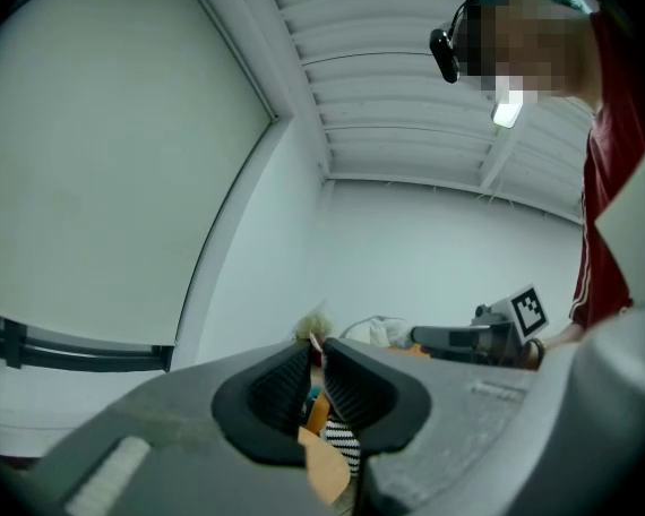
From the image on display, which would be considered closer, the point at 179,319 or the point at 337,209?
the point at 179,319

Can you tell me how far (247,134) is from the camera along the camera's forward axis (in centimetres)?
102.8

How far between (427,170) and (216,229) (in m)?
2.19

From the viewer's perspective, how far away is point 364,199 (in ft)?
6.38

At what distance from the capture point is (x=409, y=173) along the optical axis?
1726 millimetres

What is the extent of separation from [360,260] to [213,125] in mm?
1678

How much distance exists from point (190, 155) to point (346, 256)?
5.142 feet

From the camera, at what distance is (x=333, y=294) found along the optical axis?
66.85 inches

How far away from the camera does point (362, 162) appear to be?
6.267 feet

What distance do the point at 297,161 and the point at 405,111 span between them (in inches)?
44.50

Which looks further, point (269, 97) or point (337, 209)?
point (337, 209)

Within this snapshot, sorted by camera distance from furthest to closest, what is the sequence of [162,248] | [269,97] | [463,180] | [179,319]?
1. [463,180]
2. [269,97]
3. [179,319]
4. [162,248]

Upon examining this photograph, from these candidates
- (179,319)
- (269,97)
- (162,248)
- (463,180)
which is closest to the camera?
(162,248)

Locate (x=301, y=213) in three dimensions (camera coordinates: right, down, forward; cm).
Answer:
(-20.6, -44.7, 165.3)

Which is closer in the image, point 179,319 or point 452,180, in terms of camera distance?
point 179,319

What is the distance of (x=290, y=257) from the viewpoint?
61.70 inches

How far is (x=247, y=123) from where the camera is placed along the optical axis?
1.00 m

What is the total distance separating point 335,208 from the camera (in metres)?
1.98

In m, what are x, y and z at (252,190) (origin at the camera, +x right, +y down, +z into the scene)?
(-0.443, -0.432, 0.990)

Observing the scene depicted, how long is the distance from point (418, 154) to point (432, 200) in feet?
1.83

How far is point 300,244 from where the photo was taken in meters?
1.73

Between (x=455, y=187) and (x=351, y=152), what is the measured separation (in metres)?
1.29

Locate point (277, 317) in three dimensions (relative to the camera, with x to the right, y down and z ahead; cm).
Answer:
(-40.8, 55.5, 150.5)
